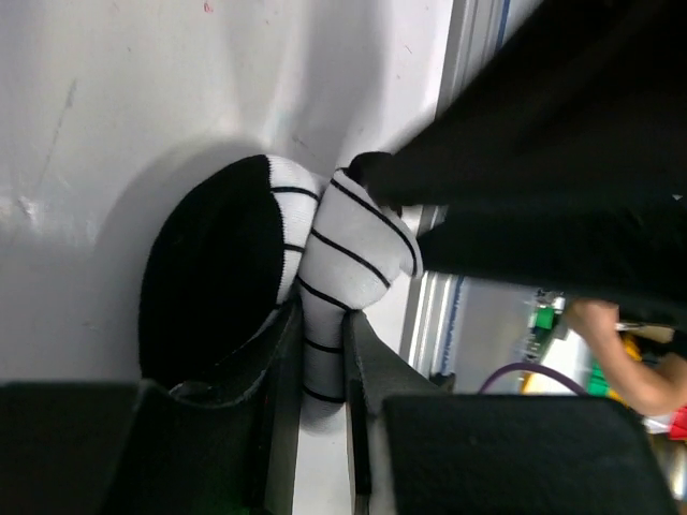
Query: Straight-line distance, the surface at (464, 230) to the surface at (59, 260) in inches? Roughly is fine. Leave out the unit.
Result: 5
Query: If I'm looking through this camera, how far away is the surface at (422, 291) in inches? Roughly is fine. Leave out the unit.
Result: 11
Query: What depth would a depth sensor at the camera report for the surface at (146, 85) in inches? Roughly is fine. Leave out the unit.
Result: 4
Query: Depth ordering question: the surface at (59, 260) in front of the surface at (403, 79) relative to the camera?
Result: Yes.
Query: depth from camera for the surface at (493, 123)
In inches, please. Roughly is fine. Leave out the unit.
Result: 4
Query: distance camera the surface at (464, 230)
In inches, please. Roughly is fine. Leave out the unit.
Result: 6
